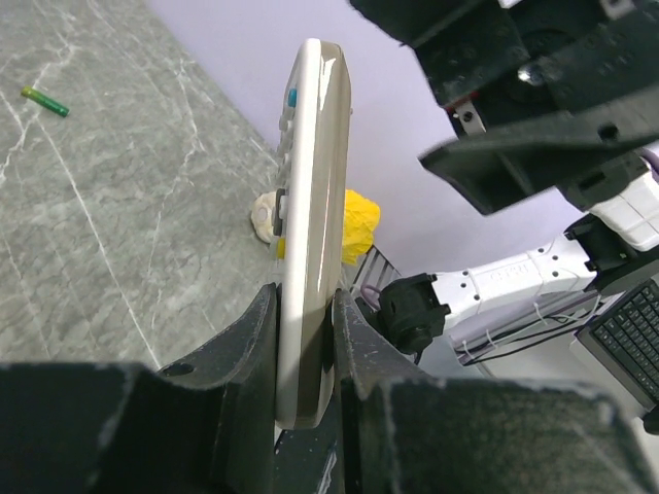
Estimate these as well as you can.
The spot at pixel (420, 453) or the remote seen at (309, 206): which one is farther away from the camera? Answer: the remote seen at (309, 206)
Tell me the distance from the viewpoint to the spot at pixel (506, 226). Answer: 0.744 m
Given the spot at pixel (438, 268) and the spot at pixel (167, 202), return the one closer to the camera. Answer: the spot at pixel (167, 202)
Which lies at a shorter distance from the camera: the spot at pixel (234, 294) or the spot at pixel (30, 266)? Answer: the spot at pixel (30, 266)
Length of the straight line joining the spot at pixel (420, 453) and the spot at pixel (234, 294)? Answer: 0.463 m
